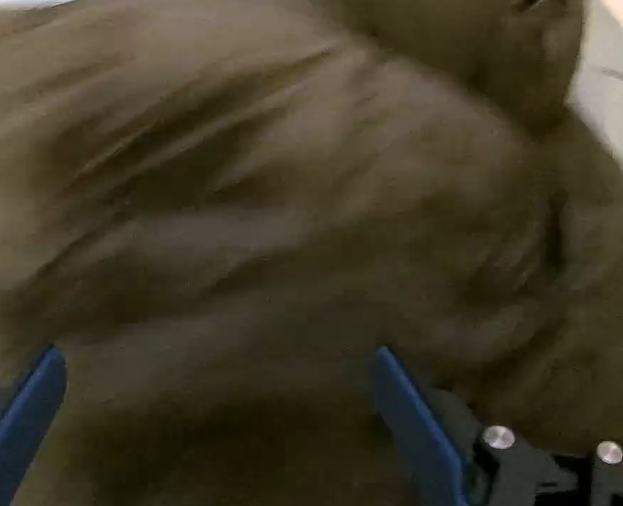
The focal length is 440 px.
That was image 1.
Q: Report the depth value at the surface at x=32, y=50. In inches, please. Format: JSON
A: {"answer_in": 6.4}
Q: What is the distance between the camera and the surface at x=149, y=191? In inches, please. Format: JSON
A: {"answer_in": 6.6}
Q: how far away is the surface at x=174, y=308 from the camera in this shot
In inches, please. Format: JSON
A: {"answer_in": 6.4}
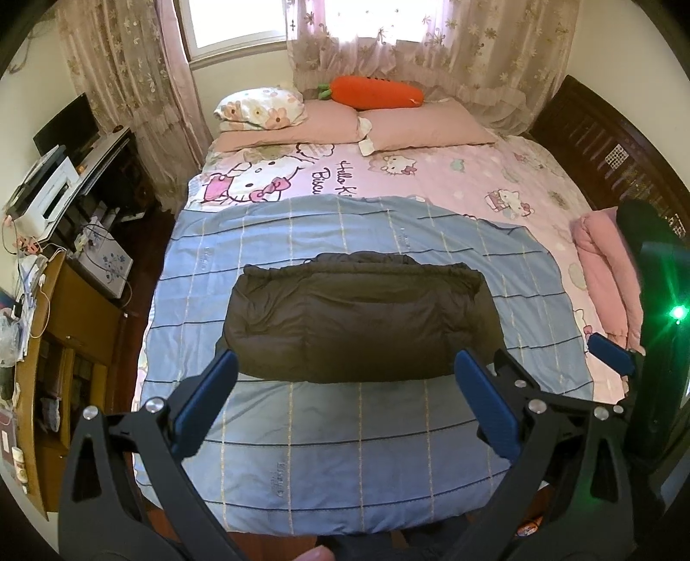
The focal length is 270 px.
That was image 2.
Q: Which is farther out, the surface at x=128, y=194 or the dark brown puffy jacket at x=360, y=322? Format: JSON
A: {"answer": "surface at x=128, y=194"}
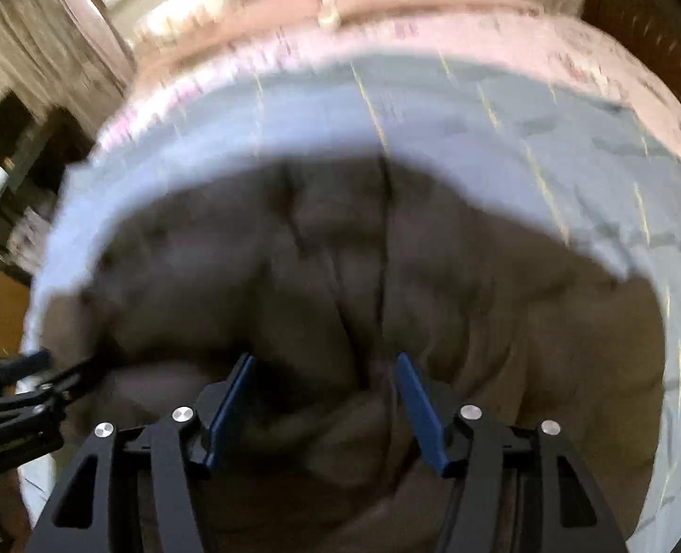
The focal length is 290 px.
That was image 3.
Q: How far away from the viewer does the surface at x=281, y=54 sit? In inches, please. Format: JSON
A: {"answer_in": 17.8}
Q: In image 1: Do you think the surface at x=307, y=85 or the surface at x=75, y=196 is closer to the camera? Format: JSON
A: {"answer": "surface at x=75, y=196"}
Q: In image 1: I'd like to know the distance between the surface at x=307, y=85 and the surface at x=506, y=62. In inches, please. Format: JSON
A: {"answer_in": 5.1}
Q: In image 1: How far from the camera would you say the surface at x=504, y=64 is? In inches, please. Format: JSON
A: {"answer_in": 8.9}
